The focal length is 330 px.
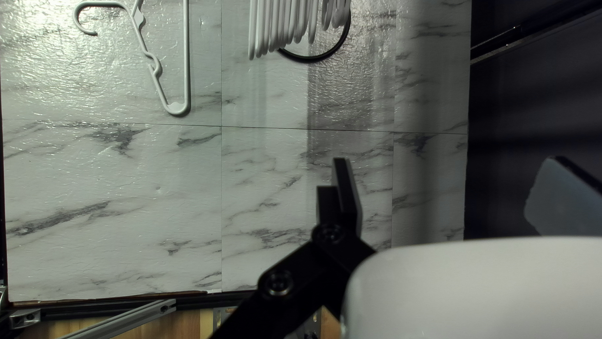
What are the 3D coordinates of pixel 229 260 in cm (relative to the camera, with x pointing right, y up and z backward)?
(-12.4, -14.8, -56.3)

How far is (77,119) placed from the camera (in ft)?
1.655

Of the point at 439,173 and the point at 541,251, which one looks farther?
the point at 439,173

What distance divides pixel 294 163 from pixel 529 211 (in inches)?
17.63

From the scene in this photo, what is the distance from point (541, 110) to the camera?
62.1 centimetres

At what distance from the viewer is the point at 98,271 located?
521 mm

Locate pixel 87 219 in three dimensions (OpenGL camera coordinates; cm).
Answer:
(-33.2, -7.2, -51.5)

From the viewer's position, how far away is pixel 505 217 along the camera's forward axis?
0.715 meters

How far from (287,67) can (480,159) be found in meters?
0.506

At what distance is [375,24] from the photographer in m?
0.601

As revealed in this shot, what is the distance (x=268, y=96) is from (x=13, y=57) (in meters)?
0.373

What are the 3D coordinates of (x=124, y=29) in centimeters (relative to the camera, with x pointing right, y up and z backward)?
(-27.4, 22.2, -51.3)

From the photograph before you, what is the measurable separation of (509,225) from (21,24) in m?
0.938

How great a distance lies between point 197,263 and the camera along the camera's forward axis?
0.553 meters

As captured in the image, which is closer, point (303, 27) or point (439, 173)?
point (303, 27)

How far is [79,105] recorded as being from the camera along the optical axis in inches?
19.84

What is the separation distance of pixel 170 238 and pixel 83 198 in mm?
143

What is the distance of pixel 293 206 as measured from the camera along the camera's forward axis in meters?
0.583

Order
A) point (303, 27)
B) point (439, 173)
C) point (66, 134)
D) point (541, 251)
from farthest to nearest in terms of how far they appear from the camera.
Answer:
1. point (439, 173)
2. point (303, 27)
3. point (66, 134)
4. point (541, 251)

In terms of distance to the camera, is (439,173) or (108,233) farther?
(439,173)

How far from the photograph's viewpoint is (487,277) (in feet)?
0.224

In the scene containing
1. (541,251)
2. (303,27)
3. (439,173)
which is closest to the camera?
(541,251)
